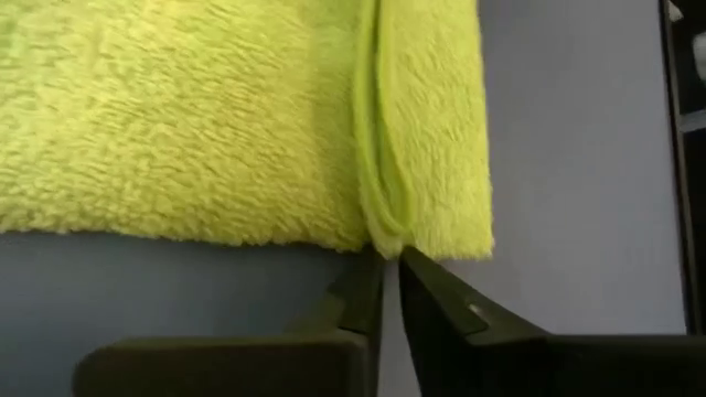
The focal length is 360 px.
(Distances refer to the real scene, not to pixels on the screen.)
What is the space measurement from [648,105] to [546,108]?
4.15 inches

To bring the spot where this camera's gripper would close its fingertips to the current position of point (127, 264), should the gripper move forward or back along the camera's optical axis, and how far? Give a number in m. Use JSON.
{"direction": "back", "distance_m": 0.025}

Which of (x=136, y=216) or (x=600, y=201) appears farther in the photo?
(x=600, y=201)

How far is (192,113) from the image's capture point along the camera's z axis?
0.302 ft

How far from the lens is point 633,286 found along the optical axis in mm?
170

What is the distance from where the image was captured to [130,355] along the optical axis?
35 millimetres

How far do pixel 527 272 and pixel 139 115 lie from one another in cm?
13.9

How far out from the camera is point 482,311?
0.066m

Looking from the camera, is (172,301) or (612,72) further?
(612,72)

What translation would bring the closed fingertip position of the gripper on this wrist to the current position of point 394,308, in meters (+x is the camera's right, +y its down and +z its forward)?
(0.001, 0.013, -0.002)

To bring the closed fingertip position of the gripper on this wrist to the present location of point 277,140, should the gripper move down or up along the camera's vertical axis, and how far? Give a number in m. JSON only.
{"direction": "up", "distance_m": 0.036}

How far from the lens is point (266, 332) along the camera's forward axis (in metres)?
0.096

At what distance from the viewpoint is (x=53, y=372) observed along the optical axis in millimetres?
73

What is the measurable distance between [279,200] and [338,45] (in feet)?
0.179

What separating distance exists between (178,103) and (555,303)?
15.0 cm

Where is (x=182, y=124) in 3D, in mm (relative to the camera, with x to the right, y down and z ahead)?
(-44, -20, 91)

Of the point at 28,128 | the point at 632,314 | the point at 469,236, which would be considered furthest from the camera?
the point at 632,314

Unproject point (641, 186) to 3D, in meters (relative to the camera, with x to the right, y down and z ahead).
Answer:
(0.156, -0.008, 0.193)

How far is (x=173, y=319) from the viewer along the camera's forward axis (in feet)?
0.283

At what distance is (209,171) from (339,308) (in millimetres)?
50

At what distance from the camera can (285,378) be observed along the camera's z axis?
36 mm

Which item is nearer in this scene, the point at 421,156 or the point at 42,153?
the point at 42,153

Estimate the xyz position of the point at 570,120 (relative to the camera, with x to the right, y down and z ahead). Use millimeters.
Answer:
(107, -40, 176)

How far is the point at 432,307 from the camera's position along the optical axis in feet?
0.231

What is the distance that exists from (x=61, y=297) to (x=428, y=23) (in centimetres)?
12.9

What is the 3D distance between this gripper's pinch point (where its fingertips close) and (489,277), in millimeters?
42

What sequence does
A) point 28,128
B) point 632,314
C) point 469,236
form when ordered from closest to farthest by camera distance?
point 28,128
point 469,236
point 632,314
